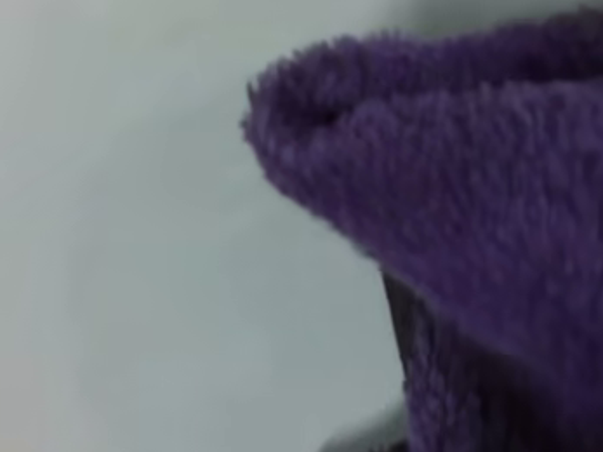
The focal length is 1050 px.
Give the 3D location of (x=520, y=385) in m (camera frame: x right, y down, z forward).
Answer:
(0.023, 0.017, 0.113)

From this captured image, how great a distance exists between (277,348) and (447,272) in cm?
4.6

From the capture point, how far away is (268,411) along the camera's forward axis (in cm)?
15.3

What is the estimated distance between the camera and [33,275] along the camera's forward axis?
0.166 m

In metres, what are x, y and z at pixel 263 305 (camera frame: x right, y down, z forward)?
(-0.005, 0.011, 0.149)

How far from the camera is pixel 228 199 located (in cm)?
14.8

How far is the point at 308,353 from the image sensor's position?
5.82 inches

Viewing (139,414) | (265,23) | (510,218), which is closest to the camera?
(510,218)

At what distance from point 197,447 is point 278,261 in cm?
3.3

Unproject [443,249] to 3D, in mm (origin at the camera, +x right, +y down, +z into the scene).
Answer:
(15, 2, 108)

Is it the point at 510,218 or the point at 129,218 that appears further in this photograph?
the point at 129,218

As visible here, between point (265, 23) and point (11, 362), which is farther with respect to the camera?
point (11, 362)

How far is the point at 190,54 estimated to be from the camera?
146mm

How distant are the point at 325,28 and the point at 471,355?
4.8cm

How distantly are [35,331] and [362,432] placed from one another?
0.056 meters

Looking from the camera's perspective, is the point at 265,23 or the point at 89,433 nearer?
the point at 265,23

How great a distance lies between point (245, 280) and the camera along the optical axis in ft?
0.491

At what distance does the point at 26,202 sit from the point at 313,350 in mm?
51

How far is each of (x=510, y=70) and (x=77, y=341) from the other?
0.273ft

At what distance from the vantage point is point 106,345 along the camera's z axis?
162mm

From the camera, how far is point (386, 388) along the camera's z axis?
14.3 centimetres

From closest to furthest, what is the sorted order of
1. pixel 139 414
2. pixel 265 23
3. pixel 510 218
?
pixel 510 218 < pixel 265 23 < pixel 139 414

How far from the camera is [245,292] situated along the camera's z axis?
150mm
